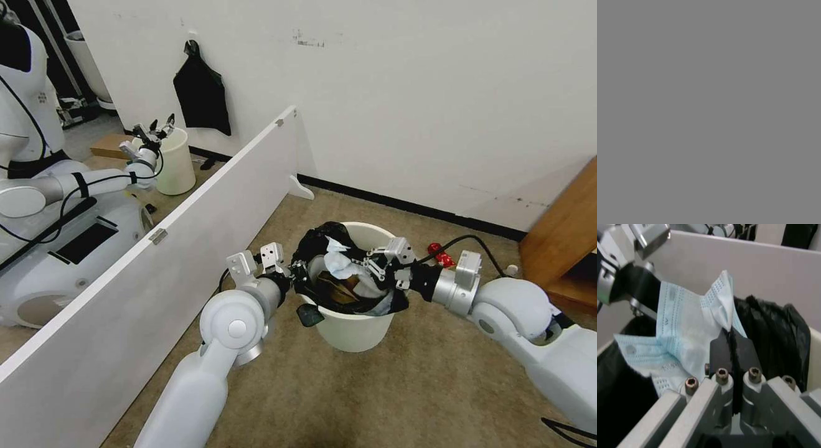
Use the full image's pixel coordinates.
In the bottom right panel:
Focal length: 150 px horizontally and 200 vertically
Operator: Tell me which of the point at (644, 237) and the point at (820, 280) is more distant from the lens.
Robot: The more distant is the point at (820, 280).
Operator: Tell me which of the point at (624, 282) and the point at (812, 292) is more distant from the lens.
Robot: The more distant is the point at (812, 292).
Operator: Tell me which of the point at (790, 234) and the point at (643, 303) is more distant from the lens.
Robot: The more distant is the point at (790, 234).
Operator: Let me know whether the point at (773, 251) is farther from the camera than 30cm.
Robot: Yes
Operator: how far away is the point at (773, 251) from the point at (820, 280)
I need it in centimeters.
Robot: Around 24cm.
